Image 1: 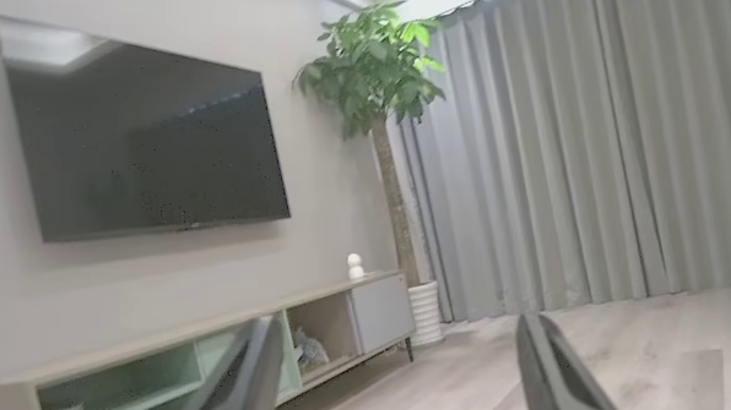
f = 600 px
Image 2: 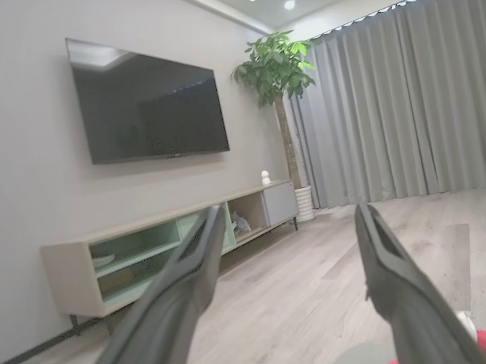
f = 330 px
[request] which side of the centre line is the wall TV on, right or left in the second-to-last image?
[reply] left
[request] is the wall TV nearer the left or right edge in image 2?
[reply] left
